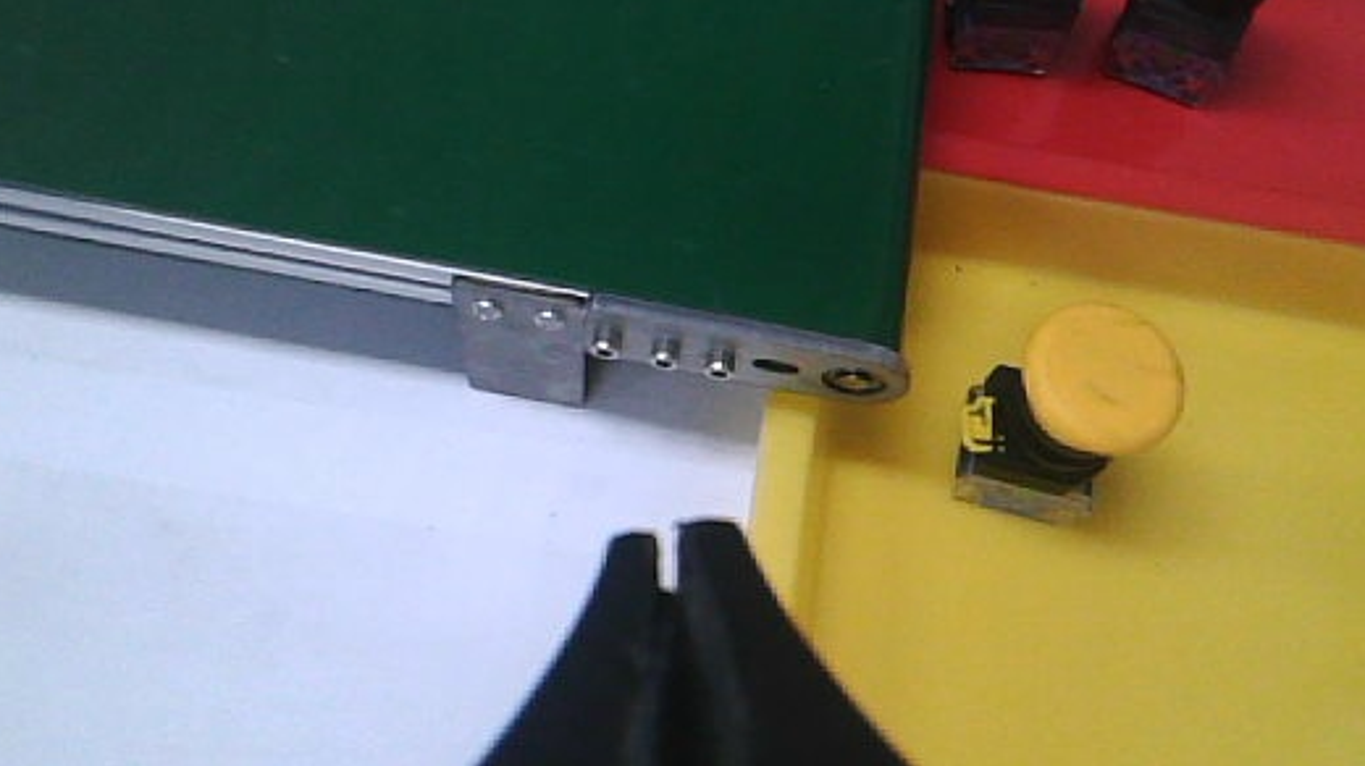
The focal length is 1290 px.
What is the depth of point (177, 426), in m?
0.36
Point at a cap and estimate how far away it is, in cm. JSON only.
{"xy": [1101, 371], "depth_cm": 30.2}
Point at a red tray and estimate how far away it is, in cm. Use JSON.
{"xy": [1363, 116], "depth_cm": 43.3}
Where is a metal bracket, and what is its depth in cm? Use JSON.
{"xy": [523, 331], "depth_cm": 32.8}
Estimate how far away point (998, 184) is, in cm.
37.8
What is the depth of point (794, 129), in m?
0.34
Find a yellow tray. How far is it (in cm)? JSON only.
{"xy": [1216, 701], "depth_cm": 34.4}
